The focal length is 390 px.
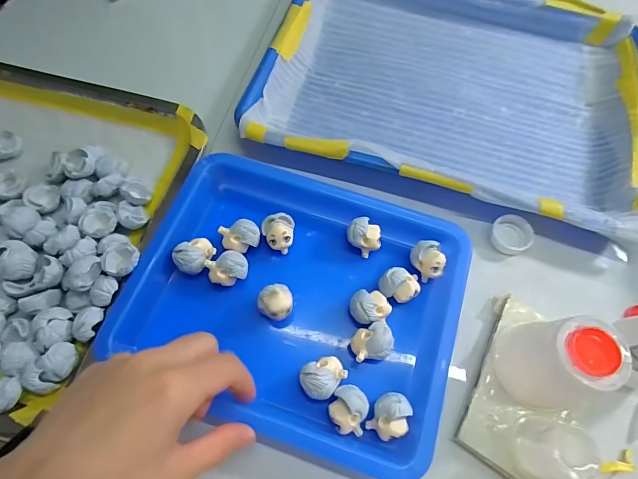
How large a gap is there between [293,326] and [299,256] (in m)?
0.053

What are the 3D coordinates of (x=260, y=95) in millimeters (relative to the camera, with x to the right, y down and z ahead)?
(-51, -125, 341)

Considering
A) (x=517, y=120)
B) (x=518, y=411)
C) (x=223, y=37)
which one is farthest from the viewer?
(x=223, y=37)

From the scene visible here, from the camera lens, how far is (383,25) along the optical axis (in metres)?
0.401

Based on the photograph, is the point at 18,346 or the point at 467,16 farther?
the point at 467,16

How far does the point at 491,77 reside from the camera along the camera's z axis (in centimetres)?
37.8

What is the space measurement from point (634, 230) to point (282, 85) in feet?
1.015

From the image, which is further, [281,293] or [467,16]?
[467,16]

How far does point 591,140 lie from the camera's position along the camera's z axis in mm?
349

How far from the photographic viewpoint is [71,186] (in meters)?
0.308

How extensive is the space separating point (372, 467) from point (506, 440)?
0.088 metres

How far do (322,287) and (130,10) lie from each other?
38.6 centimetres

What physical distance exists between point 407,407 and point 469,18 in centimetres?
37.4

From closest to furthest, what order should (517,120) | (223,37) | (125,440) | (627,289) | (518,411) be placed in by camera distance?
(125,440), (518,411), (627,289), (517,120), (223,37)

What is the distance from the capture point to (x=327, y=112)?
0.359m

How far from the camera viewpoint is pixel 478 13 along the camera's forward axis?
1.296ft

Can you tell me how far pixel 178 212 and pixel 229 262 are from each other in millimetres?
58

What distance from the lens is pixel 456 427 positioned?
255 mm

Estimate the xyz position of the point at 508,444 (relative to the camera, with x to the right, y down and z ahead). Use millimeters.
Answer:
(119, 129, 245)

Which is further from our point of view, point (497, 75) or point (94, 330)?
point (497, 75)

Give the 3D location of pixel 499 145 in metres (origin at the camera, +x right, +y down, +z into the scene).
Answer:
(0.161, -0.084, 0.348)

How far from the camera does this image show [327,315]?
28.4cm

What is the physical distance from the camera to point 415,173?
0.983 ft
